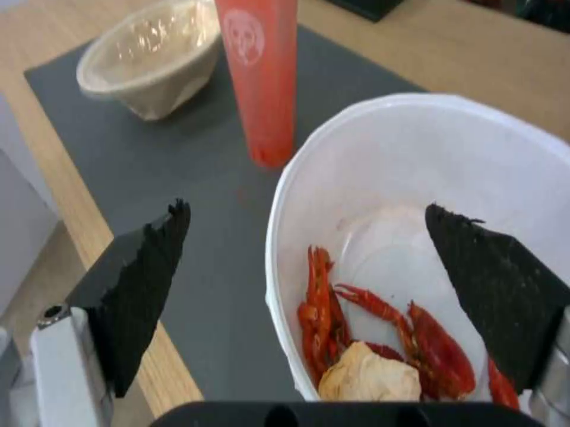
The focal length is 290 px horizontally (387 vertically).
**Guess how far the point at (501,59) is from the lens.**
Its depth is about 45.5cm.

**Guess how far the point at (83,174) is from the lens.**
Its depth is about 39.7cm.

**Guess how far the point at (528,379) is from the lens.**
Its depth is about 8.0cm.

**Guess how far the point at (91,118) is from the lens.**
Its depth is about 45.6cm.

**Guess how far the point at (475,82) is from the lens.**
Its depth is about 43.3cm.

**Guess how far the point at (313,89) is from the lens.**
Its depth is about 44.7cm.

